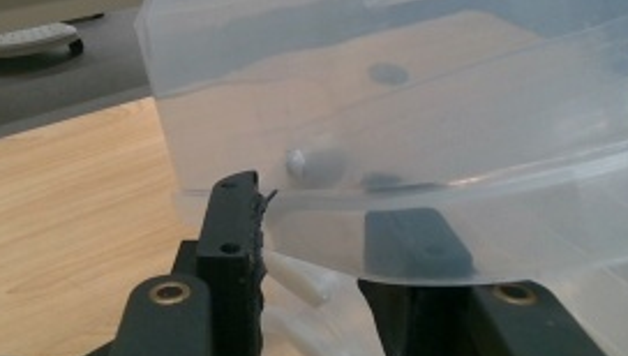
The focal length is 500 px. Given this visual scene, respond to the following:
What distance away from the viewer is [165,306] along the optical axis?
0.221 feet

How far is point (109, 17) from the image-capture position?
199.8 centimetres

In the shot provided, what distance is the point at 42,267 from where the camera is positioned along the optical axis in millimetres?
312

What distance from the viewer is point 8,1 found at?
114.2 cm

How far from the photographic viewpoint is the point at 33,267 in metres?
0.311

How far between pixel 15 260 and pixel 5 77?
5.135 feet

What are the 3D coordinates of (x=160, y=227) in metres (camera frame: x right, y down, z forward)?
(-0.110, 0.036, 0.349)

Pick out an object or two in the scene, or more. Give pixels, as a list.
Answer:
- curved clear wall [462, 139]

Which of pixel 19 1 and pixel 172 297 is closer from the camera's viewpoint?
pixel 172 297

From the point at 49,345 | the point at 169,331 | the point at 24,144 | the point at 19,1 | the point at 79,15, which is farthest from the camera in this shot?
the point at 79,15

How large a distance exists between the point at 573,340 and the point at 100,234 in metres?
0.329

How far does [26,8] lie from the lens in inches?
46.27

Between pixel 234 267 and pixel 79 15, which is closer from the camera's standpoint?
pixel 234 267

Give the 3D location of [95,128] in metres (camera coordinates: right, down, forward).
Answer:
(-0.197, -0.045, 0.432)

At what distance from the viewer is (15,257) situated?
1.034 ft

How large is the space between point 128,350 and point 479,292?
1.95 inches

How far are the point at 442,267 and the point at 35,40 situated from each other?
6.143ft

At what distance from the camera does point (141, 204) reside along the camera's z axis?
365 mm
